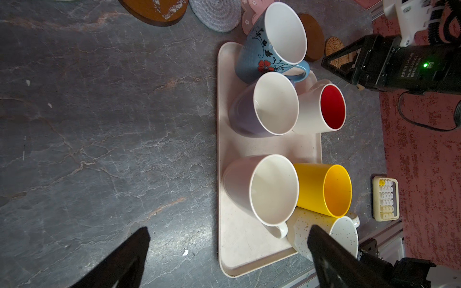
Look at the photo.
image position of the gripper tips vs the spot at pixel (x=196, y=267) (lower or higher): higher
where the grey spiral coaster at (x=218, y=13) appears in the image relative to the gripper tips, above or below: above
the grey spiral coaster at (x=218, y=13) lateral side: left
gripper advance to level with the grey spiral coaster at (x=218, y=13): 301 mm
